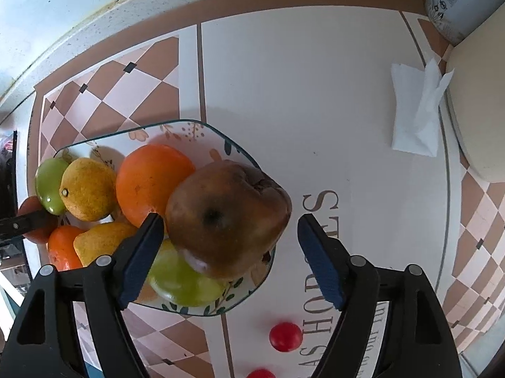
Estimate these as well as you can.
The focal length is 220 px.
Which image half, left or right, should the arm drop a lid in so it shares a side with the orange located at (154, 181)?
left
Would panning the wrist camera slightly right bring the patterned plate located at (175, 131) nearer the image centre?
no
